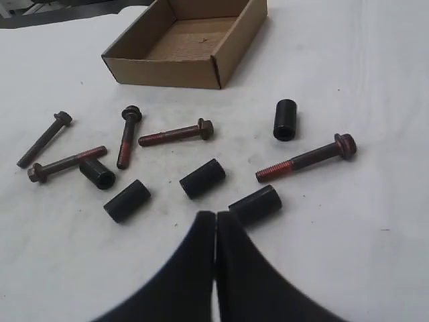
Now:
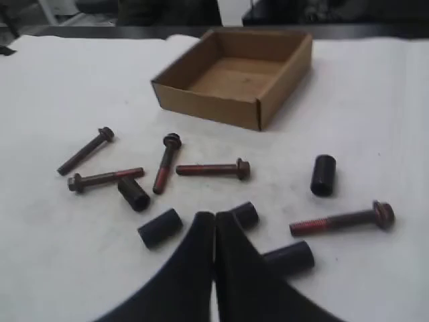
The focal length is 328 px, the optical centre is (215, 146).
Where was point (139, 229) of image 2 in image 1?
[105, 206]
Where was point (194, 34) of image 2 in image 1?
[146, 4]
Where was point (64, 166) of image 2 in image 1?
[23, 159]
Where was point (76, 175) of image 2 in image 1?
[36, 165]
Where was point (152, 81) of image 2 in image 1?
[103, 56]
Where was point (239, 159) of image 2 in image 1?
[200, 119]
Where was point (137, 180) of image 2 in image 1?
[99, 159]
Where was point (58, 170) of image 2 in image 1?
[18, 164]
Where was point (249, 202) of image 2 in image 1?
[212, 159]
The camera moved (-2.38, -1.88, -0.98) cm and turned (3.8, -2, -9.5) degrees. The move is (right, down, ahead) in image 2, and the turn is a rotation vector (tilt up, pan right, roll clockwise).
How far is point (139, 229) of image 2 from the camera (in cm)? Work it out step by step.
Same point in image 1: (105, 206)
Lens distortion: small
Without the rotation = (105, 206) rotated by (-3.8, 2, 9.5) degrees = (106, 210)
Disparity in x = 106 - 139 = -33 px
Pixels from centre = 106 - 215 = -109 px
Depth = (focal length * move right - pixels from centre * move ahead) / disparity = (328 * (-2.38) - (-109) * (-0.98)) / (-33) = (-780.64 - 106.82) / (-33) = -887.46 / (-33) = 26.9 cm
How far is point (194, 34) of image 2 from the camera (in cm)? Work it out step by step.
Same point in image 1: (146, 4)
Lens distortion: small
Without the rotation = (146, 4) rotated by (-3.8, 2, 9.5) degrees = (181, 22)
Disparity in x = 181 - 194 = -13 px
Pixels from centre = 181 - 215 = -34 px
Depth = (focal length * move right - pixels from centre * move ahead) / disparity = (328 * (-2.38) - (-34) * (-0.98)) / (-13) = (-780.64 - 33.32) / (-13) = -813.96 / (-13) = 62.6 cm
